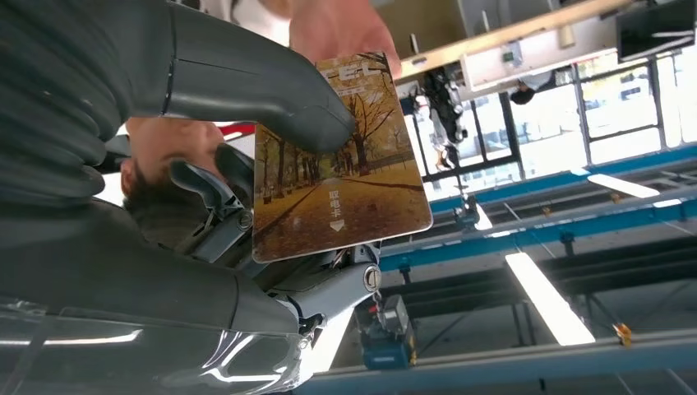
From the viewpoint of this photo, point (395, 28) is 2.398 meters away.
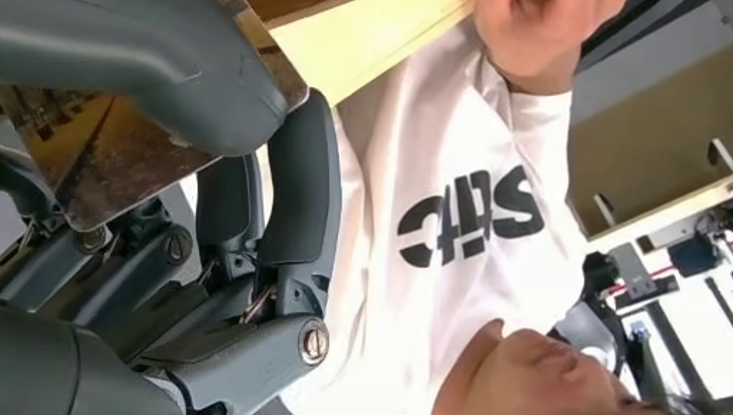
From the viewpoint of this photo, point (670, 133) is 2.477 meters away.
